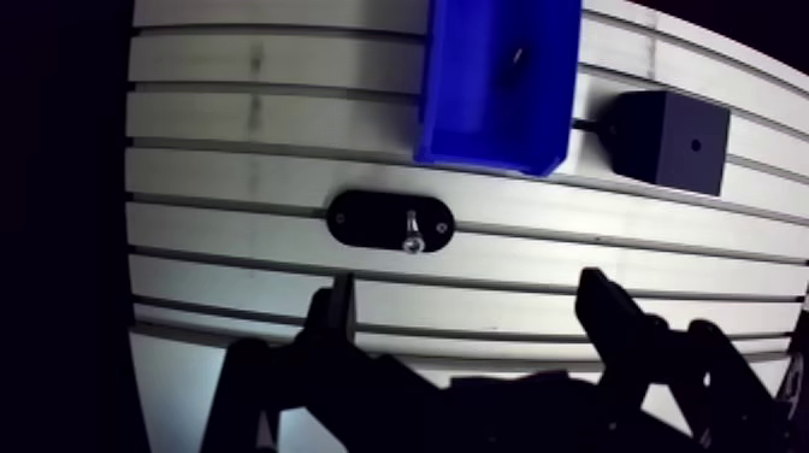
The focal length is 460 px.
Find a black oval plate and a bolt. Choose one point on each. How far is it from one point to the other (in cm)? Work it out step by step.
Black oval plate: pixel (360, 221), depth ≈ 37.2 cm
Bolt: pixel (411, 231), depth ≈ 34.2 cm
Gap in the image plane ≈ 4.0 cm
Depth gap = 37.2 - 34.2 = 3.0 cm
Total distance = √(gap in the image plane² + depth gap²) = √(4.0² + 3.0²) = 5.0 cm
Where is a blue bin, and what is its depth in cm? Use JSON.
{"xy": [488, 137], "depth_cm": 36.3}
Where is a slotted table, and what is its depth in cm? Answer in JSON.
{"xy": [241, 119], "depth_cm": 36.1}
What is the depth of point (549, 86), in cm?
32.0
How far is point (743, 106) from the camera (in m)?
0.361
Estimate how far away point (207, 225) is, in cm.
38.2
